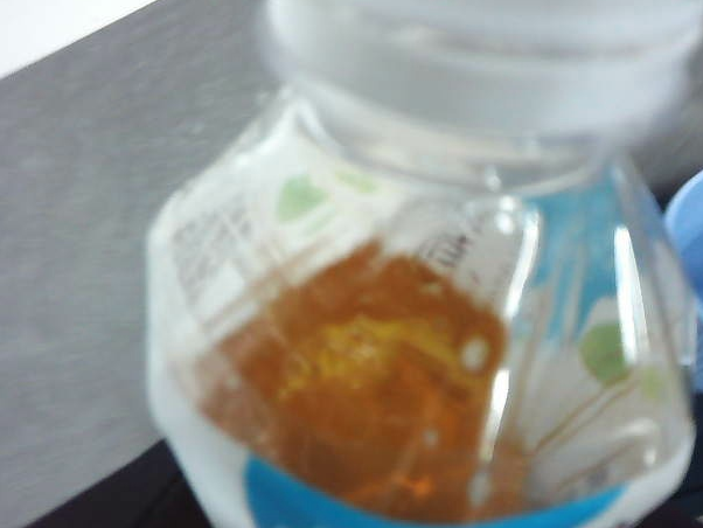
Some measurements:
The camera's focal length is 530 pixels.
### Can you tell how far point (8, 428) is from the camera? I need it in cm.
~39.5 centimeters

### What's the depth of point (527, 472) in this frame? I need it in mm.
~83 millimeters

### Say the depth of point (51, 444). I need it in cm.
~37.7 centimeters

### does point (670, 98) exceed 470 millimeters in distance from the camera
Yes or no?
No

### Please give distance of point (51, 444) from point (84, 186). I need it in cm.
~22.9 centimeters

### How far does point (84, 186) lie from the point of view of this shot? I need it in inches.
~19.3 inches

